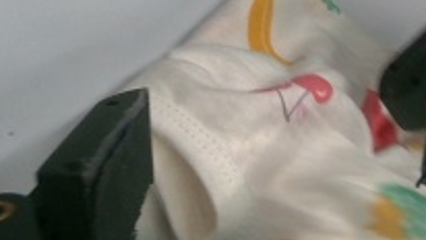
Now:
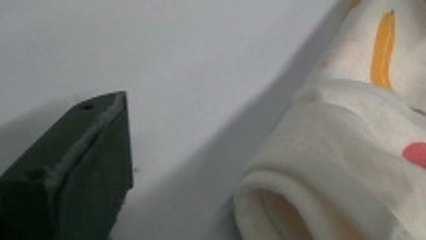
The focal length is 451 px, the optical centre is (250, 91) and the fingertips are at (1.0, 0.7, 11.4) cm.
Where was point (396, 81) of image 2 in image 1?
[279, 47]
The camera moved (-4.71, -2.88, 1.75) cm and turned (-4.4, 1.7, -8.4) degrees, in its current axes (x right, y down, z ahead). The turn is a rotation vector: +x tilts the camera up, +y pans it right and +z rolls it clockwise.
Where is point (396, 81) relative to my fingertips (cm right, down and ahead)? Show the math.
Match in image 1: (279, 47)
Lens distortion: small
Corrected for the turn = (279, 47) rotated by (4.4, -1.7, 8.4) degrees = (275, 16)
Shift in x = 275 - 396 = -121 px
Pixels from centre = 275 - 250 = 25 px
Depth = (focal length * move right - pixels from centre * move ahead) / shift = (451 * (-4.71) - 25 * 1.75) / (-121) = (-2124.21 - 43.75) / (-121) = -2167.96 / (-121) = 17.9 cm
Right of the camera = (x - centre x) * depth / focal length = (396 - 250) * 17.9 / 451 = 5.8 cm
Down from the camera = (y - centre y) * depth / focal length = (81 - 91) * 17.9 / 451 = -0.4 cm
Offset = (right, down, depth) - fingertips = (5.8, -0.4, 17.9) - (1.0, 0.7, 11.4) = (4.8, -1.1, 6.5) cm
Would closing now pinch that exact spot? no
